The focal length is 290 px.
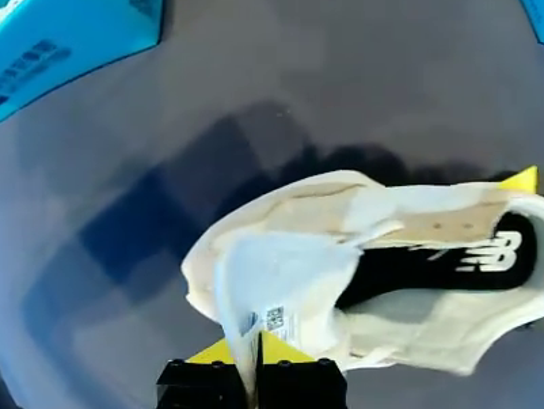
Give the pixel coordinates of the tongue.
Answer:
(276, 277)

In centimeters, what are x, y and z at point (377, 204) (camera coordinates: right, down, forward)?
(6.2, -0.1, 16.0)

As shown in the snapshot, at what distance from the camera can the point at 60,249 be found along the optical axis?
27.8 cm

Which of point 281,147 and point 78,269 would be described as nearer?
point 281,147

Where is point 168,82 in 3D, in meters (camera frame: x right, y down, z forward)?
(-0.094, -0.116, 0.239)

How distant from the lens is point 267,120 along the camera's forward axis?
0.739 ft

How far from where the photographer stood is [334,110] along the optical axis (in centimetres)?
21.5

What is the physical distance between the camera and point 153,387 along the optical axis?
10.40 inches

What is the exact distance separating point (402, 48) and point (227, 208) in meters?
0.206

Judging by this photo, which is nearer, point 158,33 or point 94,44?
point 94,44

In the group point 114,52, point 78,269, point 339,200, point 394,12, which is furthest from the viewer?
point 78,269

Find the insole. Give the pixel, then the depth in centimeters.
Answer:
(445,272), 17.2 centimeters

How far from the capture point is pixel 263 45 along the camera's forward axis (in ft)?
0.729

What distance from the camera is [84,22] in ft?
0.553

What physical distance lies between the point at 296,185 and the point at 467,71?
0.190 meters

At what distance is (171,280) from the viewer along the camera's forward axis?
249 millimetres

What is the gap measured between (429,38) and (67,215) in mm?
416

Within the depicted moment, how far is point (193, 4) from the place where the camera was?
0.759ft

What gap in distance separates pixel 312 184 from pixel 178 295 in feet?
0.526
